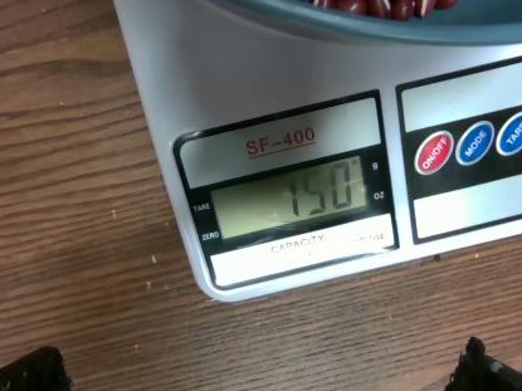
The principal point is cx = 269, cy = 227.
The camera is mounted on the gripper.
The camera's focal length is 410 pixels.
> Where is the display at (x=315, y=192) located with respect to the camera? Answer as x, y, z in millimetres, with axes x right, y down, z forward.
16, -12, 140
